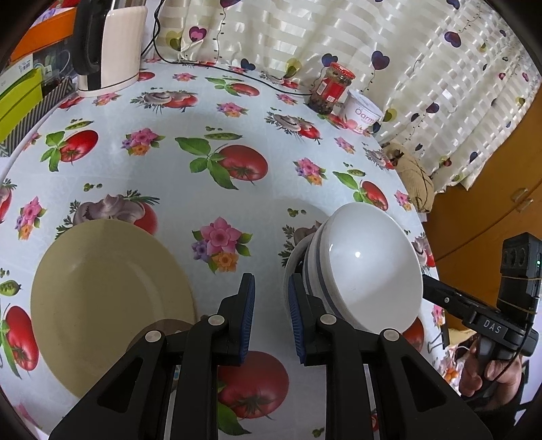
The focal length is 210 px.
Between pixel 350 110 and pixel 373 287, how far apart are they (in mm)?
456

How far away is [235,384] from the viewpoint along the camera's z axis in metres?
0.14

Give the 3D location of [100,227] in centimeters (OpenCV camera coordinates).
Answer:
(-13.5, 0.0, 12.7)

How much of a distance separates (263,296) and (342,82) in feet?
1.51

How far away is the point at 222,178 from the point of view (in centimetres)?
23.5

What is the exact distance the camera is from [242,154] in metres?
0.27

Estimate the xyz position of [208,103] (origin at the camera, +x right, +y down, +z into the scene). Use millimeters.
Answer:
(-107, -216, 307)

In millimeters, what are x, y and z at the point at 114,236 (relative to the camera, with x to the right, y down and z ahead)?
(-122, 7, 131)

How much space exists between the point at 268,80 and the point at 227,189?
430 mm

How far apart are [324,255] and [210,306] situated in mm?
105

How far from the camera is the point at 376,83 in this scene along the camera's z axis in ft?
1.49

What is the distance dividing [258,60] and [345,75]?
23.9 cm

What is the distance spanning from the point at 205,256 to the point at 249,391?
130 millimetres

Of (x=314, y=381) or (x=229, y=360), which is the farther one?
(x=314, y=381)

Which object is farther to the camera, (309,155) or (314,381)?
(309,155)

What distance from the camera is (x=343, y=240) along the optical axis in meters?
0.17

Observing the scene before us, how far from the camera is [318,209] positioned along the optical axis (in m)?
0.27

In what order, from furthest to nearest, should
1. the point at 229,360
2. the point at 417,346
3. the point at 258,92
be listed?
the point at 258,92
the point at 417,346
the point at 229,360

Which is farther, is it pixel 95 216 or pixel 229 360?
pixel 95 216

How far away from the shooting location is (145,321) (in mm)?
118

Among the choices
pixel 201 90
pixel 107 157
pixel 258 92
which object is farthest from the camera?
pixel 258 92

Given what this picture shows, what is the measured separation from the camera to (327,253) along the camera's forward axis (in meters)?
0.13

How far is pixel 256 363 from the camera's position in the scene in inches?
5.97
